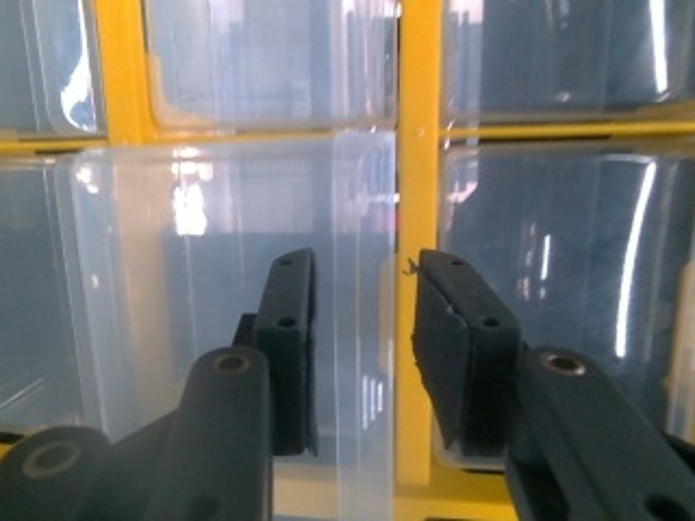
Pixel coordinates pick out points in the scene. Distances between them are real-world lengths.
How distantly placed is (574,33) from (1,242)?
0.209 metres

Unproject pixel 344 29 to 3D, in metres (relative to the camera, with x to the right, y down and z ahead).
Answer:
(-0.001, -0.070, 0.142)

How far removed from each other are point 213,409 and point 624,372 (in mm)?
151

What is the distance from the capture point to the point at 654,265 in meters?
0.153

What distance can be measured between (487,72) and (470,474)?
13.4 cm

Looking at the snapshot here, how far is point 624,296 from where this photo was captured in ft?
0.516

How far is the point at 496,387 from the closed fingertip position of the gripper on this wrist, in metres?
0.043

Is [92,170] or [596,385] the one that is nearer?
[596,385]

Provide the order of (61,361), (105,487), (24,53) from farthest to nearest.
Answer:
(61,361)
(24,53)
(105,487)

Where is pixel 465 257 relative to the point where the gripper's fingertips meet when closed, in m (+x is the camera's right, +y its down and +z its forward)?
(0.036, -0.007, 0.047)

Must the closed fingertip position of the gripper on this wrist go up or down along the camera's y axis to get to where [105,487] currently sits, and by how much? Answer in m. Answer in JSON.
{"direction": "down", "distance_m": 0.020}

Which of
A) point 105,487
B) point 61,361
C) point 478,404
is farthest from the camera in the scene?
point 61,361

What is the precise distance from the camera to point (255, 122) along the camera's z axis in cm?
15.1

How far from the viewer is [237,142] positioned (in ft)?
0.469

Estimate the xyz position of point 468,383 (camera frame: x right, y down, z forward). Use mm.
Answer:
(20, 20, 78)

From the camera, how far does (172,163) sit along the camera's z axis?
144 mm

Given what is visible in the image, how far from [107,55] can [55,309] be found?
9.7cm

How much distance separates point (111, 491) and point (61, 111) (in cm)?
13.4

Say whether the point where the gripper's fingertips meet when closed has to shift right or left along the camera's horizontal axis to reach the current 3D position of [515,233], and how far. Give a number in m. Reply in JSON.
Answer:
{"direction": "right", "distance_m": 0.052}

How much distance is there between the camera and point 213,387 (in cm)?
6.6

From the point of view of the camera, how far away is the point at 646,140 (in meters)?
0.145

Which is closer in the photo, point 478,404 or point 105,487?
point 105,487

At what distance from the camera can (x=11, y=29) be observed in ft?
0.514

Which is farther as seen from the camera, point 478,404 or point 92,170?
point 92,170

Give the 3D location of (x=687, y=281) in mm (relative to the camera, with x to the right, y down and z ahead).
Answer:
(105, 6, 150)

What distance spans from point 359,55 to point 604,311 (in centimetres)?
11.5

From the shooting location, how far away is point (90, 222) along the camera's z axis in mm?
149
